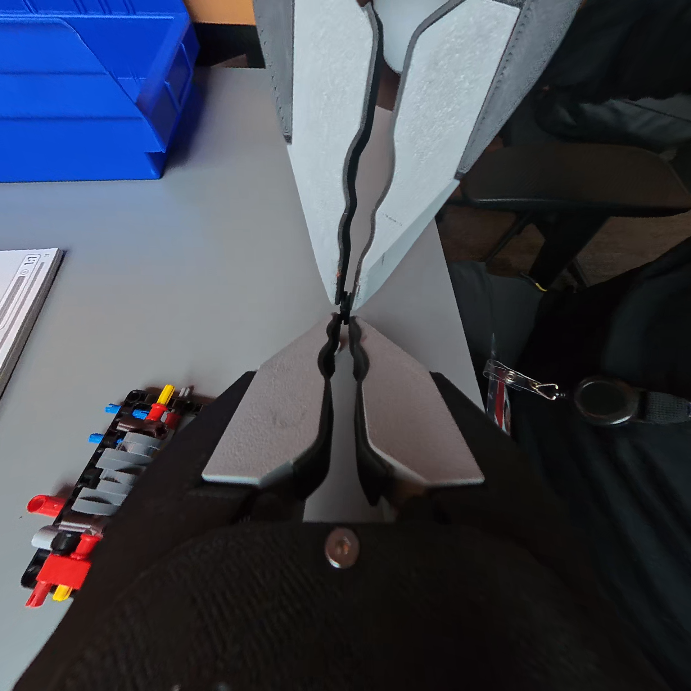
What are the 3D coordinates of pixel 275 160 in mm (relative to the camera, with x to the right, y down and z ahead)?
(-67, -176, 276)

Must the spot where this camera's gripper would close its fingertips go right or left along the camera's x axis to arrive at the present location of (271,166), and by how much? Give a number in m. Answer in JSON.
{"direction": "left", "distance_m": 0.069}

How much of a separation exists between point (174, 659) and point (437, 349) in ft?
0.579

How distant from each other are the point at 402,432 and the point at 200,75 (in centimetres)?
48.1

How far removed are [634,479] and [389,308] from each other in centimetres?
17.6

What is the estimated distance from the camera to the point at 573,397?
18.7cm

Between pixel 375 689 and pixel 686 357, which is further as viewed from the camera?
pixel 686 357

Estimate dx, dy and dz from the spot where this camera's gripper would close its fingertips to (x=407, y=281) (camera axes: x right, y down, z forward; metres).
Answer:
(0.046, -0.032, 0.062)

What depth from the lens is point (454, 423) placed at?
7.8 cm

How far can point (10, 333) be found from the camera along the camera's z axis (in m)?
0.178

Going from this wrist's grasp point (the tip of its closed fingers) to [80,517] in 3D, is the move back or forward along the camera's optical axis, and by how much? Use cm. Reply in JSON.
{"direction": "back", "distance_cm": 3.5}

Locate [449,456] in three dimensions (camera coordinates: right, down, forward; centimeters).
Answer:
(2.5, 2.7, 6.9)

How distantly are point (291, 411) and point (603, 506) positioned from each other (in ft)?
0.744

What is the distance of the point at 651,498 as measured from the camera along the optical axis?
0.163 meters

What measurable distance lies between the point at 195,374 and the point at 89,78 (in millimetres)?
204

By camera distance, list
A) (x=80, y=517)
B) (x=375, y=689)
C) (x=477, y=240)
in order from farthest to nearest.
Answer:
(x=477, y=240) → (x=80, y=517) → (x=375, y=689)

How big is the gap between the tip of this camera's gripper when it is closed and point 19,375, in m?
0.197

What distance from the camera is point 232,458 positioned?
6.9cm

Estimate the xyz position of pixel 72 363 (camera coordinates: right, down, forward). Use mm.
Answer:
(-166, 11, 176)

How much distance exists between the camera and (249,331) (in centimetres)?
19.1

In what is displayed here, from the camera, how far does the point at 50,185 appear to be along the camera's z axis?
0.818 feet

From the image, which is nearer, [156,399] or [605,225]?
[156,399]

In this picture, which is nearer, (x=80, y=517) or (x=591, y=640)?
(x=591, y=640)

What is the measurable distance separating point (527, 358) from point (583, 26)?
0.238 m

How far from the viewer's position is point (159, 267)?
0.697 ft

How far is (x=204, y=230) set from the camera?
23.1 cm

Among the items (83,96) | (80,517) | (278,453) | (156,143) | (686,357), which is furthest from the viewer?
(156,143)
